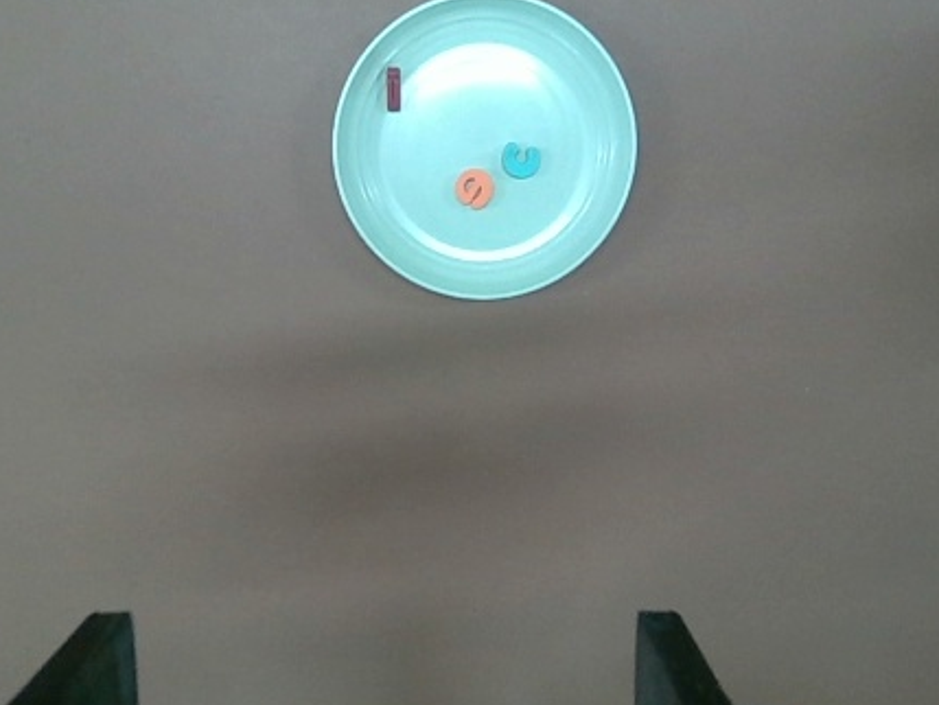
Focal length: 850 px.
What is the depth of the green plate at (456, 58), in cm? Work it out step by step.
Physical size ≈ 19.9 cm
Edges: (331, 146), (638, 146)
Size in the image = 638 - 331 = 307 px
Depth = focal length * physical size / size in the image = 850 * 19.9 / 307 = 55.1 cm
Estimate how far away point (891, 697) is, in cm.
66.2
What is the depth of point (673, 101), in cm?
57.1
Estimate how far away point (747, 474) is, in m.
0.62
